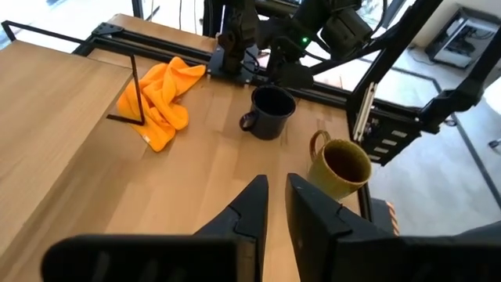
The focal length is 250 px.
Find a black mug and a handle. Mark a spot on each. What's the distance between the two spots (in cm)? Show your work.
Black mug: pixel (274, 104), depth ≈ 61.0 cm
Handle: pixel (247, 120), depth ≈ 56.9 cm
Offset in the image plane ≈ 7.5 cm
Depth offset = 61.0 - 56.9 = 4.1 cm
Distance = √(offset in the image plane² + depth offset²) = √(7.5² + 4.1²) = 8.5 cm
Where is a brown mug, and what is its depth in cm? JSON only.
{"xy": [333, 177], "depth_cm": 44.8}
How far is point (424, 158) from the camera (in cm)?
191.0
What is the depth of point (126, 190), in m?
0.461
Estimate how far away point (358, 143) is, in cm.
67.5
